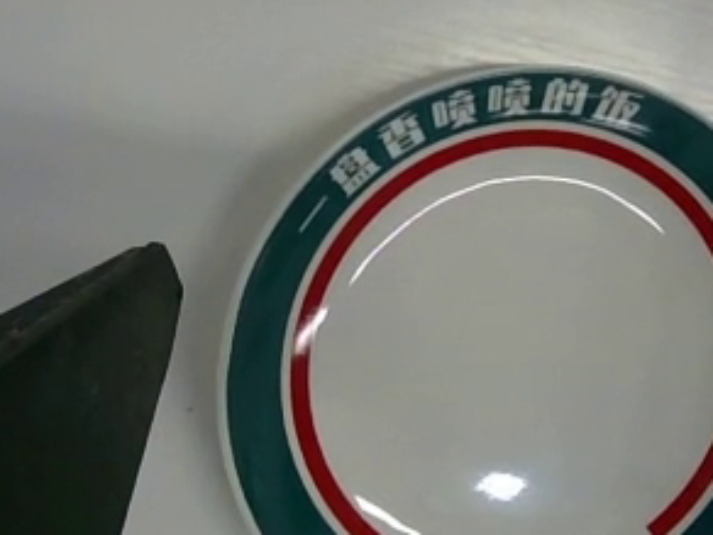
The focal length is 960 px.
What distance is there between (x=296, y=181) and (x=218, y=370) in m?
0.060

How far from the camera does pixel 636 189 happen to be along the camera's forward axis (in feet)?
1.007

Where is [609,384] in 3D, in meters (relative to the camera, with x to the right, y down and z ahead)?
(0.086, 0.040, 0.324)

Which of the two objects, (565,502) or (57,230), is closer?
(57,230)

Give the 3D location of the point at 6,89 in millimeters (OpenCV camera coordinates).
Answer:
(-102, -53, 293)

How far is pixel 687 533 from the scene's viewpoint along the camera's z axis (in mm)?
328

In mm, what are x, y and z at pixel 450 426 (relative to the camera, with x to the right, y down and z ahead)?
(32, 51, 321)

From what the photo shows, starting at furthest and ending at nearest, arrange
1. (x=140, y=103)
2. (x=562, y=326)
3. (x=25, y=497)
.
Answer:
(x=562, y=326) > (x=140, y=103) > (x=25, y=497)

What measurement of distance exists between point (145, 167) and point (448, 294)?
0.102 metres

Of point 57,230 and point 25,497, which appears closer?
point 25,497

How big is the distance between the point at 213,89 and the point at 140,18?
3.0 cm

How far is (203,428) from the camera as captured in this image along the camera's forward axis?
31.8 centimetres

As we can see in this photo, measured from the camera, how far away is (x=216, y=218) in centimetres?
30.5

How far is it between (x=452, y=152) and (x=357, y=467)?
4.16 inches

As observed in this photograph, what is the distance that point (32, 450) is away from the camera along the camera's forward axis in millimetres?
110

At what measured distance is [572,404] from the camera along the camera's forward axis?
12.75 inches

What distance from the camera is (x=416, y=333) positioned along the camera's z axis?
31.4 cm

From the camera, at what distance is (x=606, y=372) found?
0.323 meters

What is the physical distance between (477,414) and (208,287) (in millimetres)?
96

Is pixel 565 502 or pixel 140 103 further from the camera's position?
pixel 565 502

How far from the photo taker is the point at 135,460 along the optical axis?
14.0 cm

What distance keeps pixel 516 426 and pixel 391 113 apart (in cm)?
11.5

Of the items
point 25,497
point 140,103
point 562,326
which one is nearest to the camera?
point 25,497
